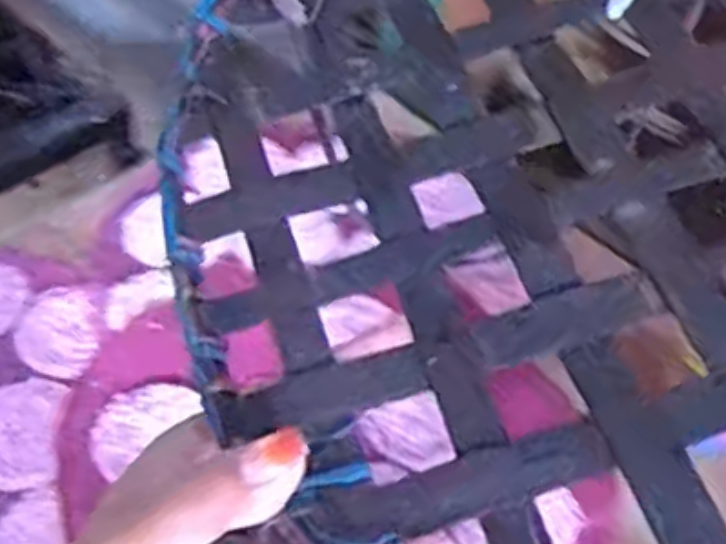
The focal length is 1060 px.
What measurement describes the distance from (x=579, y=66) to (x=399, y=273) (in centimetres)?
9.6

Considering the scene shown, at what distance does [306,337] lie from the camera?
11.60 inches

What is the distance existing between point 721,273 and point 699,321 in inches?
0.66

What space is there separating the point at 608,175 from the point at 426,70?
73 mm

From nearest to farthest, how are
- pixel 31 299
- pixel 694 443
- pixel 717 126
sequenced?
pixel 694 443, pixel 717 126, pixel 31 299

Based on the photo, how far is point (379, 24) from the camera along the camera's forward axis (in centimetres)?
36.2

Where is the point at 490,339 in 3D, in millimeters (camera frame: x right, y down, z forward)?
(34, 18, 284)

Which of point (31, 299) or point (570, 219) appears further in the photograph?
point (31, 299)

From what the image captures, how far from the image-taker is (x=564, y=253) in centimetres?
29.7

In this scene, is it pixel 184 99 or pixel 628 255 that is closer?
pixel 628 255

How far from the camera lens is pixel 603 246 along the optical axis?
29.5cm

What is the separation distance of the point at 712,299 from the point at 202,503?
0.141 meters

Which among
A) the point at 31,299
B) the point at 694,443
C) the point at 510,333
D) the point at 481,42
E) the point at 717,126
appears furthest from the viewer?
the point at 31,299

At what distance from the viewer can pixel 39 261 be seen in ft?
2.618

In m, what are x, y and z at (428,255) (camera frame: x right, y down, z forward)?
(0.019, -0.005, 0.304)

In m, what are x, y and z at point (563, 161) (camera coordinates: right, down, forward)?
(0.060, -0.033, 0.318)

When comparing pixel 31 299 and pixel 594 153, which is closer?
pixel 594 153

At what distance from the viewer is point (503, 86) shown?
13.39 inches

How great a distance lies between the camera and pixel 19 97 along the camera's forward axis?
1058 mm

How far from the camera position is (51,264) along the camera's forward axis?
0.794 meters

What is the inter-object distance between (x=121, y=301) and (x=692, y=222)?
1.787ft

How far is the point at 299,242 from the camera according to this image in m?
0.314

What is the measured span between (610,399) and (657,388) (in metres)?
0.012
